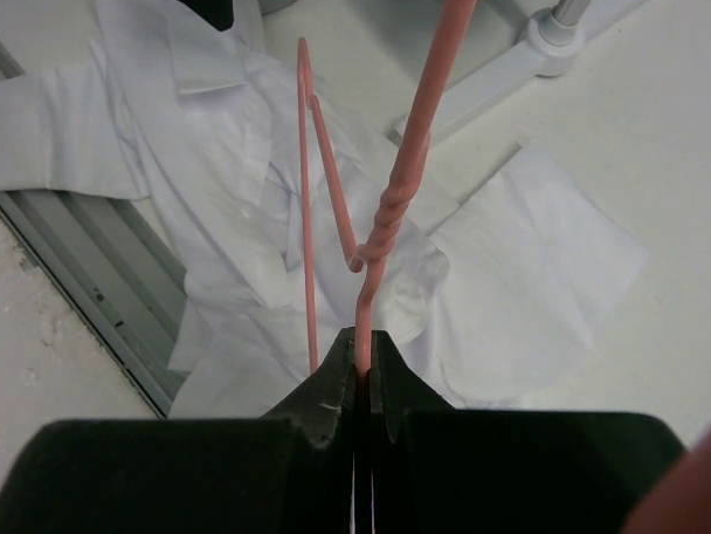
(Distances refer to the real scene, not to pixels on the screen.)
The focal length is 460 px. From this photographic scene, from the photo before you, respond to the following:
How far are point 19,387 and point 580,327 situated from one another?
1.406 ft

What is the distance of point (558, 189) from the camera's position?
38.9 cm

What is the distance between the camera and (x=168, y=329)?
0.369m

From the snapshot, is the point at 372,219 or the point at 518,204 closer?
the point at 372,219

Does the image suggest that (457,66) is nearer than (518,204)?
No

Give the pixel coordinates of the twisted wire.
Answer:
(397, 182)

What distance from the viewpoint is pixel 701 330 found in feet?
1.295

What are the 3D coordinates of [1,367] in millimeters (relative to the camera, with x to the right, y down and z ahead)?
(-257, 73, 337)

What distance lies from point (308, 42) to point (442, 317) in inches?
11.27

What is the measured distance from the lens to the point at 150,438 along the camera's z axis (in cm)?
3.4

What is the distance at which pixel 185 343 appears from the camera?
0.355 metres

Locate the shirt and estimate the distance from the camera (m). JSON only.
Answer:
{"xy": [221, 161], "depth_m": 0.337}

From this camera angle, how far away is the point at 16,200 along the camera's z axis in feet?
1.254

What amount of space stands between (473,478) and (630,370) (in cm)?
42.3

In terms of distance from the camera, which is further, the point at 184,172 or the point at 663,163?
the point at 663,163

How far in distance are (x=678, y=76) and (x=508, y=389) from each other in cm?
37.3

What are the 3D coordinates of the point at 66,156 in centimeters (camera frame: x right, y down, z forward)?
(-23.7, -9.1, 37.9)

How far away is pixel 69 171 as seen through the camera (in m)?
0.377

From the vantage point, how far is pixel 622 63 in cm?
44.7
